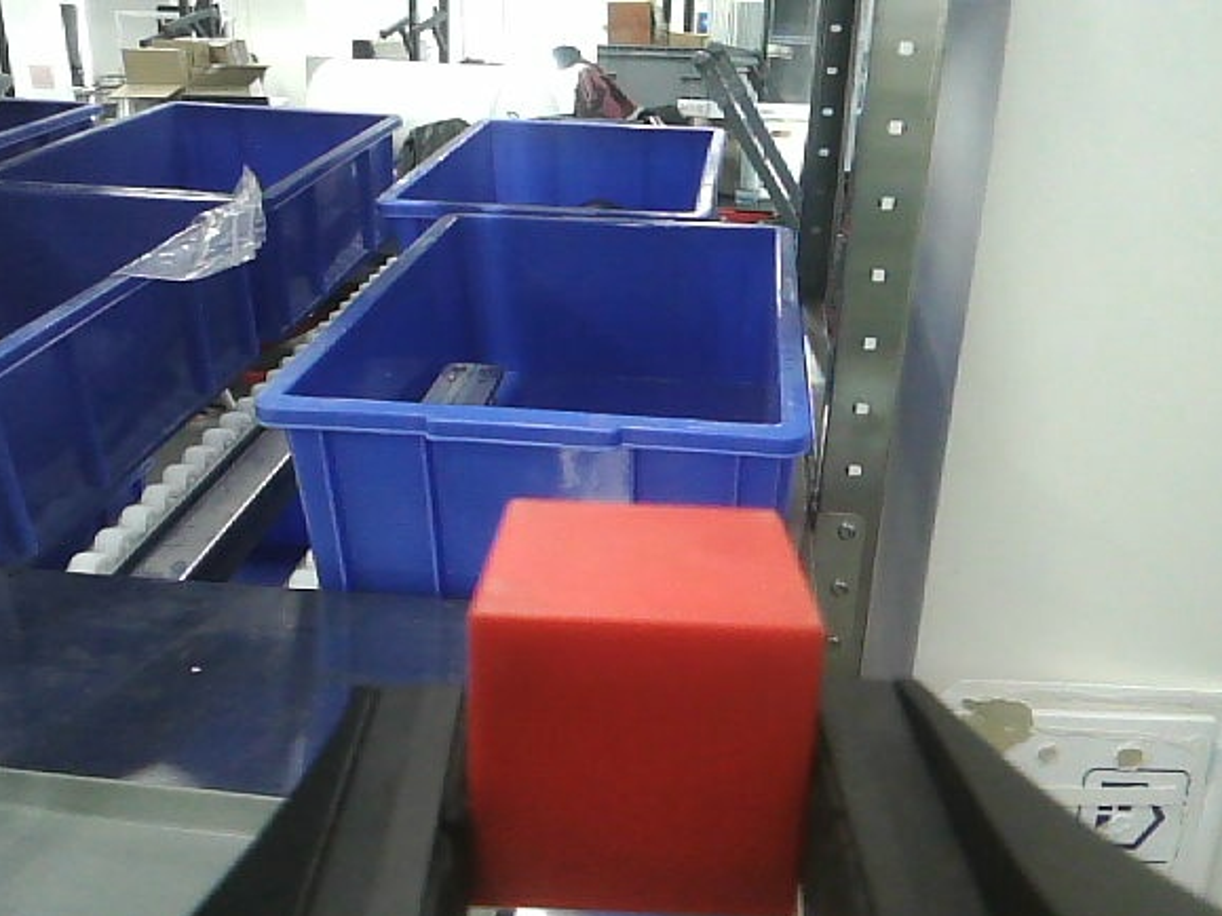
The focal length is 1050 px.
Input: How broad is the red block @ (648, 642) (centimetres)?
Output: Roughly 3.2 cm.
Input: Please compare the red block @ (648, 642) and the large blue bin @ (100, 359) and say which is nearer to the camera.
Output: The red block.
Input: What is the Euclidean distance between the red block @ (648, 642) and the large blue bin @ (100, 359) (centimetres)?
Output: Roughly 84.5 cm.
